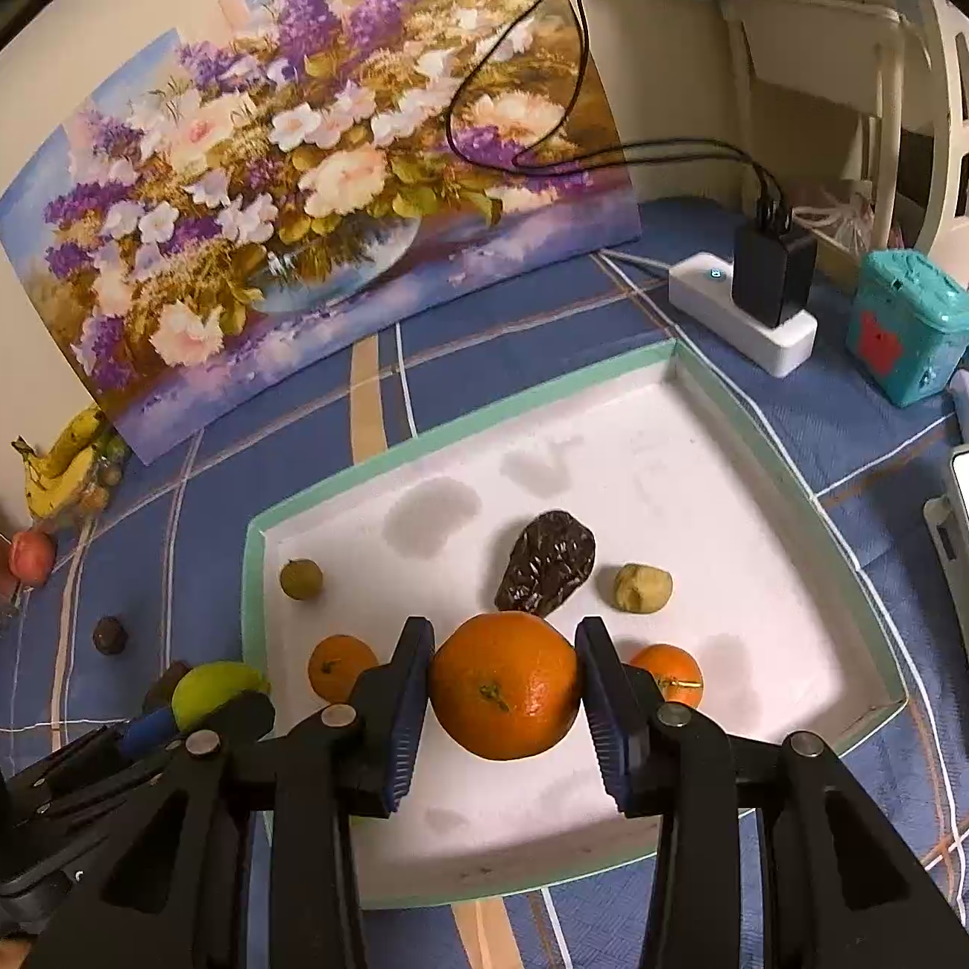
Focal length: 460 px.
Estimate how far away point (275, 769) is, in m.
0.066
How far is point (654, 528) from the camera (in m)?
0.222
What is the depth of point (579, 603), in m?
0.214
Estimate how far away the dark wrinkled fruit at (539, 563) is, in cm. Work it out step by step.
Actual size ~ 3.6 cm
Endpoints: (511, 553), (586, 580)
Size in pixels = sqrt((586 - 511)**2 + (580 - 553)**2) = 80 px
Distance from the camera = focal length * actual size / size in pixels = 460 * 3.6 / 80 = 20.7 cm
